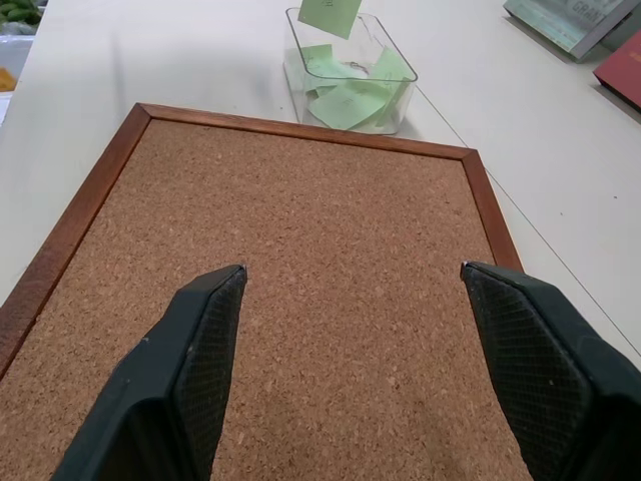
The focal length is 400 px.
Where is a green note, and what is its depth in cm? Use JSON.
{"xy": [355, 100], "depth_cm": 35.4}
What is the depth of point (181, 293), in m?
0.079
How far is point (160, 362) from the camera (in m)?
0.062
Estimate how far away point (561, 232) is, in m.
0.309
